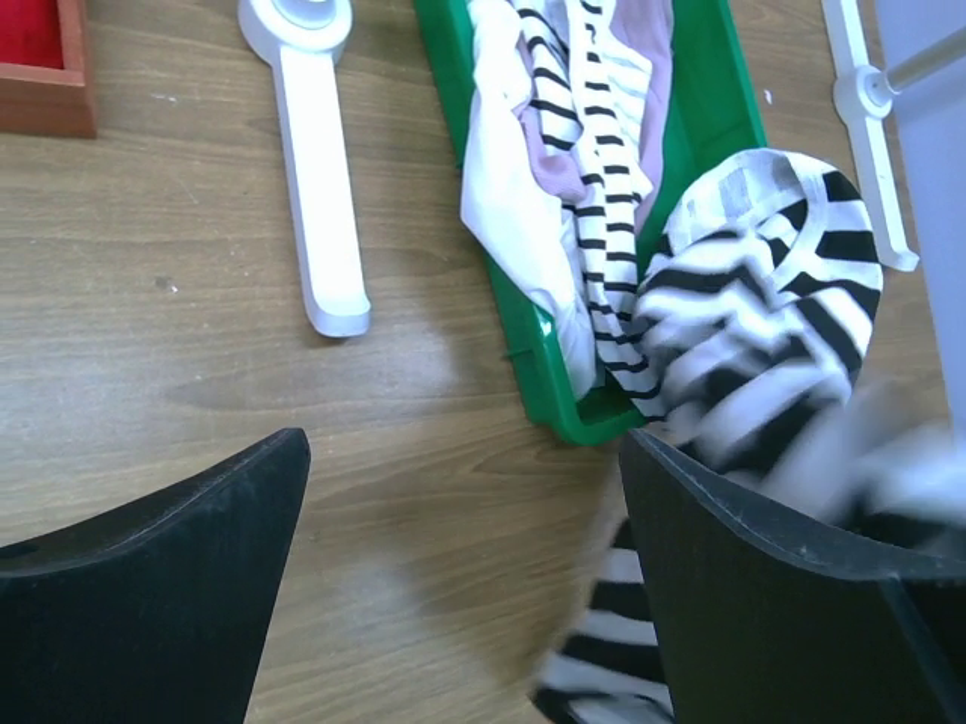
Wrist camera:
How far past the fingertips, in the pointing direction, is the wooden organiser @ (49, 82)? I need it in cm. 16.9cm.
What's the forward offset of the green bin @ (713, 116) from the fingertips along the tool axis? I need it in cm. 37.1cm.
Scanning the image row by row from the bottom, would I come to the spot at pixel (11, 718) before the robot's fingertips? Yes.
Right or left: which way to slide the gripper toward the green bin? Right.
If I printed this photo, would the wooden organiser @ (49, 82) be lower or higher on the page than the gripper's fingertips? Higher.
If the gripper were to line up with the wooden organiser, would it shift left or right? Left.
